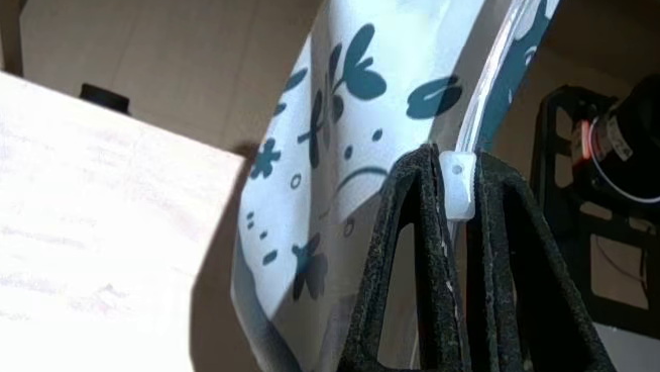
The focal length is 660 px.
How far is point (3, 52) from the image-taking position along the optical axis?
0.988ft

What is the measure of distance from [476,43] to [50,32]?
3.763ft

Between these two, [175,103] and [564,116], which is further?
[175,103]

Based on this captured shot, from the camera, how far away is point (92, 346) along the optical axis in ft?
0.899

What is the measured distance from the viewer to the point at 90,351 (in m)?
0.273

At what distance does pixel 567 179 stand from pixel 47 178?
0.394m

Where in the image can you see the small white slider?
(460, 186)

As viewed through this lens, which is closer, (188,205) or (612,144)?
(188,205)

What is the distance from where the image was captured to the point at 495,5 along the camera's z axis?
13.2 centimetres

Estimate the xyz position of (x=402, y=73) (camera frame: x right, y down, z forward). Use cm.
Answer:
(1.6, -2.5, 14.3)

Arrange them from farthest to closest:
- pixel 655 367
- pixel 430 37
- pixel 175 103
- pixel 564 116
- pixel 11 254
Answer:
pixel 175 103 > pixel 564 116 > pixel 655 367 > pixel 11 254 > pixel 430 37

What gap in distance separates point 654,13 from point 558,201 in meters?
1.047

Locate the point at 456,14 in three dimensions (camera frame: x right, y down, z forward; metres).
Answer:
(0.027, -0.036, 0.138)

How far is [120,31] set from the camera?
1193 millimetres

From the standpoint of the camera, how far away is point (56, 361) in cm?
26.7

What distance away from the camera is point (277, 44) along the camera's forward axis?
51.53 inches

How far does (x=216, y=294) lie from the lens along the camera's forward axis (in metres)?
0.298
